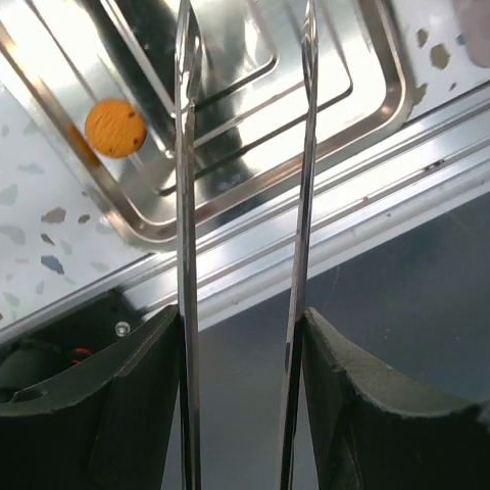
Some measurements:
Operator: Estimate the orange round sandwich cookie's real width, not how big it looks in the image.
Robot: Roughly 4.0 cm.
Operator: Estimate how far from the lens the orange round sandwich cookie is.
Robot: Roughly 28.6 cm.
